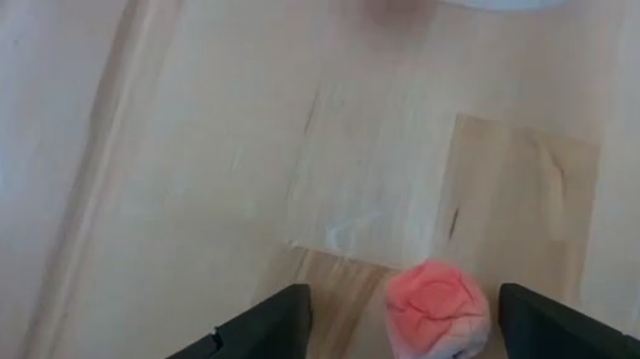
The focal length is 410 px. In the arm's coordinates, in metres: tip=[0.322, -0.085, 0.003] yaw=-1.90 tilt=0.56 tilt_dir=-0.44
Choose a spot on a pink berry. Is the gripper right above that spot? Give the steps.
Pink berry: pixel (438, 318)
Going straight down, the gripper lands at: (405, 299)
Gap right in the picture: about 0.005 m
Gap up in the picture: about -0.005 m
Picture right, in the arm's axes = (cos(yaw), sin(yaw)) = (cos(-1.90), sin(-1.90)) = (-0.323, -0.946)
Picture up, in the arm's axes = (-sin(yaw), cos(yaw)) = (0.946, -0.323)
Move = gap right * picture right + gap up * picture up = 0.005 * (-0.323, -0.946) + (-0.005) * (0.946, -0.323) = (-0.006, -0.003) m
New position = tip + move = (0.322, -0.085) + (-0.006, -0.003) = (0.316, -0.088) m
Length of the move = sqrt((-0.006)^2 + (-0.003)^2) = 0.007 m
Lined up (within 0.02 m)? 0.007 < 0.02, so yes
